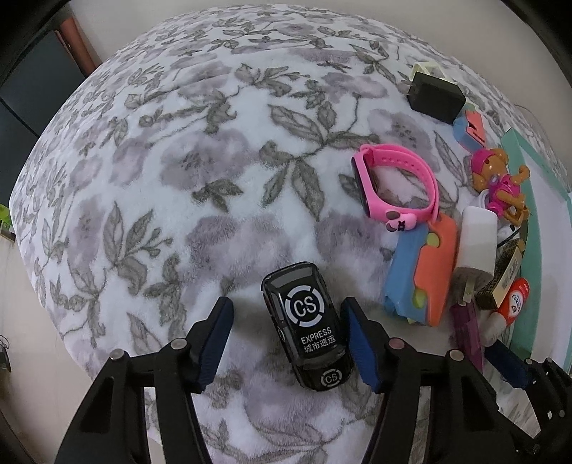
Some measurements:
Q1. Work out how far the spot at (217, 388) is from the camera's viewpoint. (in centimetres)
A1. ~10.9 centimetres

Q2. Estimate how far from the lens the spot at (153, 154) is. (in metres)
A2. ~0.152 metres

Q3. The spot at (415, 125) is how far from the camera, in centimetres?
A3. ~15.6 centimetres

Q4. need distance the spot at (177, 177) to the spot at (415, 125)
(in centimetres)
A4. ~21.1 centimetres

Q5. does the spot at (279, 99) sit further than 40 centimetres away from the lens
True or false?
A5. false

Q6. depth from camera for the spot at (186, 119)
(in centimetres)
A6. ~16.0 centimetres

